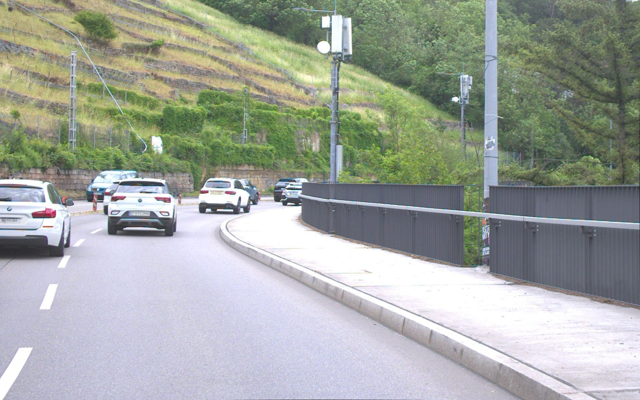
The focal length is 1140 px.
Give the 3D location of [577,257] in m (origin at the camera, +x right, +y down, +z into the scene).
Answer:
(3.19, 0.75, 14.03)

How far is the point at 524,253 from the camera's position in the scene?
15.9 m

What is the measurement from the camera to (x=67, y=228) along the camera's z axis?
68.2ft

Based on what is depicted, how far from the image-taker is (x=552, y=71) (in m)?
32.2

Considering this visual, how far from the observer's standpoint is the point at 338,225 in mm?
29769

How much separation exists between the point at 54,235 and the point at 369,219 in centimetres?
775

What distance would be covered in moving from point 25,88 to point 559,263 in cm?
6382

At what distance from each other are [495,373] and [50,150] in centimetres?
5717

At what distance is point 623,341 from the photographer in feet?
31.6

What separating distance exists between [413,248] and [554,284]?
7109mm

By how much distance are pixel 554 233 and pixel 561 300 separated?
73.7 inches

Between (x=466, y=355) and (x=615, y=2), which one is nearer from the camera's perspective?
(x=466, y=355)

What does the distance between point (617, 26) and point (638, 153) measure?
4339 millimetres

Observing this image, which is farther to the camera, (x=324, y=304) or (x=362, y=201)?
(x=362, y=201)

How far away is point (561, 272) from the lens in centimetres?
1458

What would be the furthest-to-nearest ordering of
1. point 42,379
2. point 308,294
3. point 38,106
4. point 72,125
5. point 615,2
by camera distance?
point 38,106 > point 72,125 > point 615,2 > point 308,294 > point 42,379

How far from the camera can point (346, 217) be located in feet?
92.7

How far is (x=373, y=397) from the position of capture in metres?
8.13

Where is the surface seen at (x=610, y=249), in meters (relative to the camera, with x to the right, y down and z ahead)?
(3.36, 0.61, 13.12)

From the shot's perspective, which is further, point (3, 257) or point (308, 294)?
point (3, 257)

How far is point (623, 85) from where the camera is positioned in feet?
101

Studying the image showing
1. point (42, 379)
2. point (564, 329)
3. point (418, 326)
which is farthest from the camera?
point (418, 326)

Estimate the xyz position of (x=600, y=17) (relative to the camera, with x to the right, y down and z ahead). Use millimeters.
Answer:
(7519, -4716, 30365)
